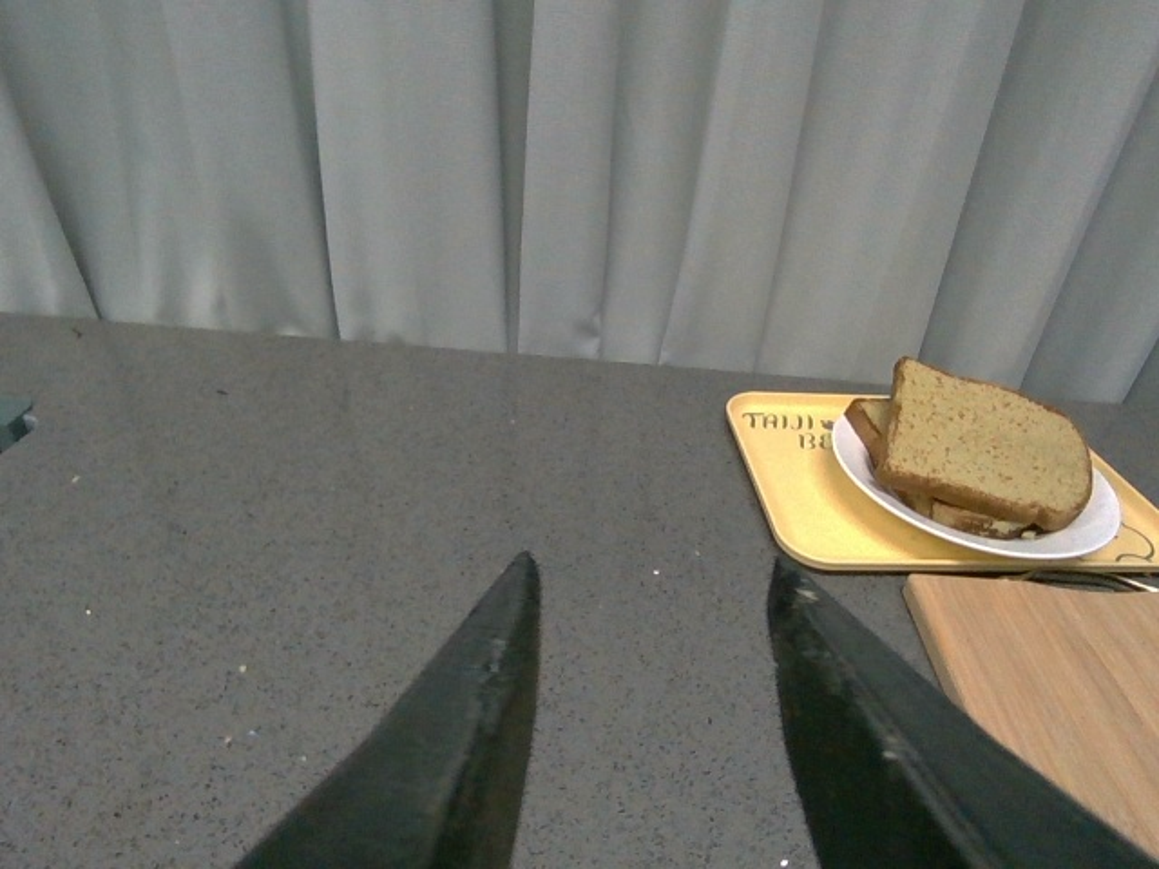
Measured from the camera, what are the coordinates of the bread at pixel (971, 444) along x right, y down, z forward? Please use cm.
[28.5, -0.1, 52.2]
